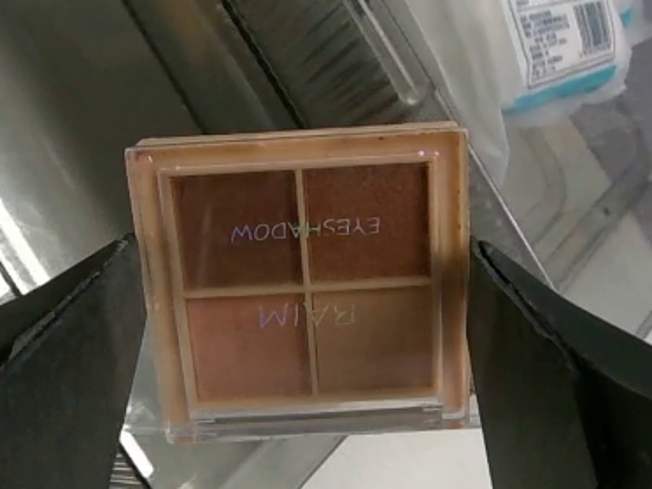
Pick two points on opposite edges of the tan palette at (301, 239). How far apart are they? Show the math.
True size ≈ 6.6 cm
Opposite edges: (295, 132), (312, 430)
Size in pixels = √((312 - 295)² + (430 - 132)²) = 298 px
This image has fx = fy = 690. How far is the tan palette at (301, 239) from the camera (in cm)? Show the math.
Distance from the camera = focal length × true size / size in pixels = 690 × 6.6 / 298 = 15.3 cm
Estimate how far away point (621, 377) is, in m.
0.078
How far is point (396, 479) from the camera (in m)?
0.307
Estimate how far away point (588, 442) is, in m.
0.079
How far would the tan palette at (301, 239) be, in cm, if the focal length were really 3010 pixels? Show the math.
Distance from the camera = focal length × true size / size in pixels = 3010 × 6.6 / 298 = 66.7 cm
